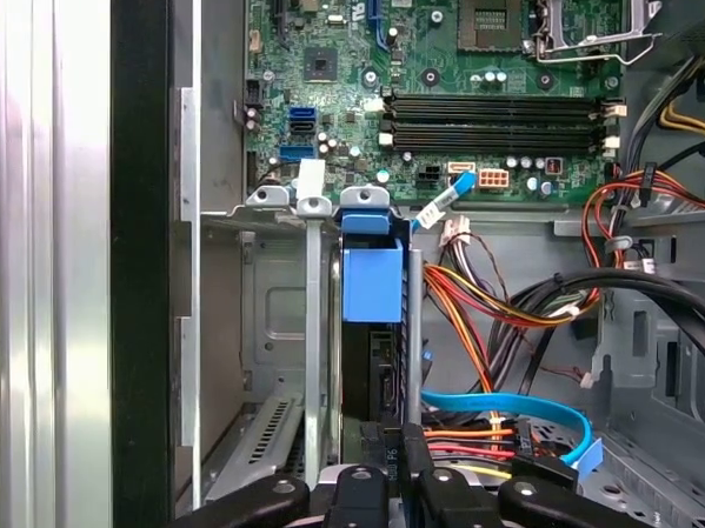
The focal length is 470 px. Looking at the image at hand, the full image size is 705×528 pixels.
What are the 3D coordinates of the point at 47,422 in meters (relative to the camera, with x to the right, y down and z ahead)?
(-0.216, 0.113, 0.331)

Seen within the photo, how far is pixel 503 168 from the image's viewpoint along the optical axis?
29.8 centimetres

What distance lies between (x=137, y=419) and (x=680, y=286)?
239mm

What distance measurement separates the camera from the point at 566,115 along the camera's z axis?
0.293 m

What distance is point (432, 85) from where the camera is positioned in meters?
0.300

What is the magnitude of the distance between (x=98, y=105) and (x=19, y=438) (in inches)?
9.51

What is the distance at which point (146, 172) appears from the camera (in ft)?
0.492

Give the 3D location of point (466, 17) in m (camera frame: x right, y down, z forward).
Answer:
(0.074, -0.160, 0.298)

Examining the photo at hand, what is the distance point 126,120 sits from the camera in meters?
0.149

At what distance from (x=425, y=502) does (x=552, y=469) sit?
1.59 inches

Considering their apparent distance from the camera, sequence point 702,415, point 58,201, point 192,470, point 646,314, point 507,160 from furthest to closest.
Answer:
point 58,201 → point 507,160 → point 646,314 → point 702,415 → point 192,470

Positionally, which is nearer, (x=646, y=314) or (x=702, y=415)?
(x=702, y=415)

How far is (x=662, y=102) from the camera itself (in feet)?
0.932

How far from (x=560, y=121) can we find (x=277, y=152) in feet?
0.603

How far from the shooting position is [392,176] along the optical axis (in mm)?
303

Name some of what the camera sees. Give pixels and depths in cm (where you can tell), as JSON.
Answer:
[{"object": "motherboard", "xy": [456, 81], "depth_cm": 30.1}, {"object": "metal bay rails", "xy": [316, 329], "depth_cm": 17.0}, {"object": "blue data cable", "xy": [514, 409]}, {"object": "disk", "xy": [372, 329], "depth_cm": 17.0}]

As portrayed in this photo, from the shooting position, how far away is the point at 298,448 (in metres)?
0.236

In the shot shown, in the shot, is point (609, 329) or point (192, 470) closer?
point (192, 470)
